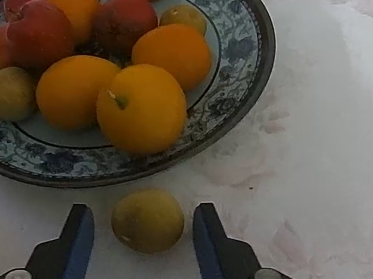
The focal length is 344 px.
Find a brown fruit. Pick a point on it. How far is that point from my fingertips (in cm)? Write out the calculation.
Where the fingertips would meet: pixel (143, 221), depth ≈ 12.9 cm
Brown fruit: pixel (147, 221), depth ≈ 11.3 cm
Forward = object depth − fingertip depth = 11.3 − 12.9 = -1.6 cm
Right of the fingertips ≈ 0.1 cm
Down from the fingertips ≈ -0.5 cm
Straight-line distance = √(forward² + right² + down²) = √((-1.6)² + 0.1² + (-0.5)²) = 1.7 cm
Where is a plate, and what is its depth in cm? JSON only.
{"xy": [248, 64], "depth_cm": 15.4}
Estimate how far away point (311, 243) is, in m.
0.116
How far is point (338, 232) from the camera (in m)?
0.115
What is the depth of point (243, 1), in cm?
17.7
